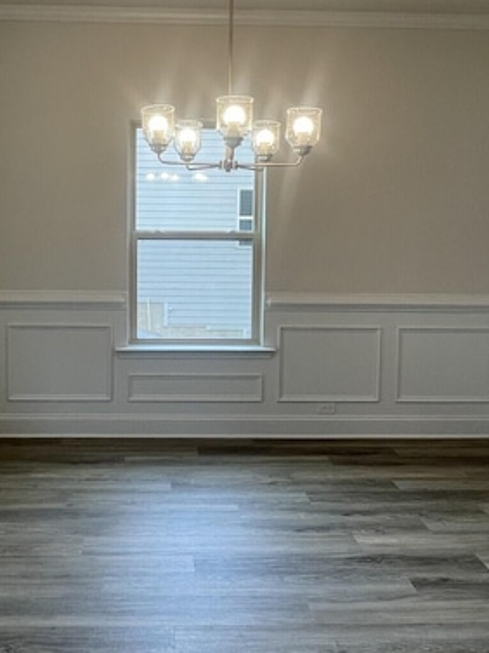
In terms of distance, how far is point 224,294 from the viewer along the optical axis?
14.0ft

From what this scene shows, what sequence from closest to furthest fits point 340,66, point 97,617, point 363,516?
point 97,617, point 363,516, point 340,66

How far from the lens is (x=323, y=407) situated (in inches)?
173

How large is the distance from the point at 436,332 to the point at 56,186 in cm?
275

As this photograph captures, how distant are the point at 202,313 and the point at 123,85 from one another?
162cm

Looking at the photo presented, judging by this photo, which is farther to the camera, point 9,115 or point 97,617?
point 9,115

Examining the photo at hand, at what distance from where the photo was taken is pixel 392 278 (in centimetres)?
432

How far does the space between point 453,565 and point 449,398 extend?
172 cm

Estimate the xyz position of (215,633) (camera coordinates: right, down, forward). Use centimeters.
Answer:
(-13, 108, 236)

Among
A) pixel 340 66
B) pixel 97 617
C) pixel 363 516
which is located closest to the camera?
pixel 97 617

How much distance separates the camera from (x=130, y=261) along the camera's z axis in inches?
160

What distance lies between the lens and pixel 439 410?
4503mm

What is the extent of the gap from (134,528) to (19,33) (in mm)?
3050

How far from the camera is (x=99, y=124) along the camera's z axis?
150 inches

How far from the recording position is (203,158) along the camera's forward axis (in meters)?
4.14

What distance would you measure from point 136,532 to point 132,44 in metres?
2.91

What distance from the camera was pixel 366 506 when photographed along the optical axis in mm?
3443

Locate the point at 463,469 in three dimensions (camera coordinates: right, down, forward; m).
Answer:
(1.27, 0.81, 4.00)

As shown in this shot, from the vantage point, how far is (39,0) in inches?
138

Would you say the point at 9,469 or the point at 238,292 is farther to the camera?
the point at 238,292

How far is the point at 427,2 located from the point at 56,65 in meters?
2.37

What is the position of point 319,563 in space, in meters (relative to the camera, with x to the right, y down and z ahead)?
(0.30, 1.00, 2.87)
